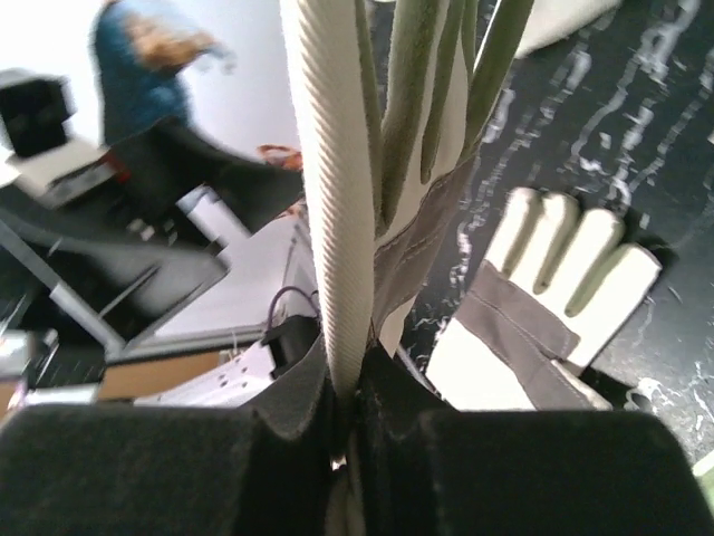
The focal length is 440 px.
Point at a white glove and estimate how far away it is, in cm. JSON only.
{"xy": [556, 287], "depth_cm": 36.7}
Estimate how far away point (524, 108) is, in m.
0.392
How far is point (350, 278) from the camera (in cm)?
8.5
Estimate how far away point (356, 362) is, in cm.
9.7
